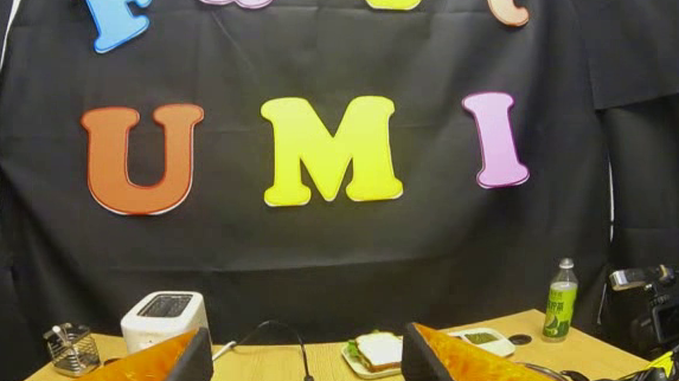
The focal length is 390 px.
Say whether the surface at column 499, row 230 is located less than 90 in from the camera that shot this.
Yep

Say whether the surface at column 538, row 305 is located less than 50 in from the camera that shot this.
Yep

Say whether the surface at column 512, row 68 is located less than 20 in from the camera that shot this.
Nope

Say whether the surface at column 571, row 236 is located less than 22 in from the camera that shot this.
Nope

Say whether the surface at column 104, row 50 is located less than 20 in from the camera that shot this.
Nope

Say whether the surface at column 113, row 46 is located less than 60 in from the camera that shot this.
Yep

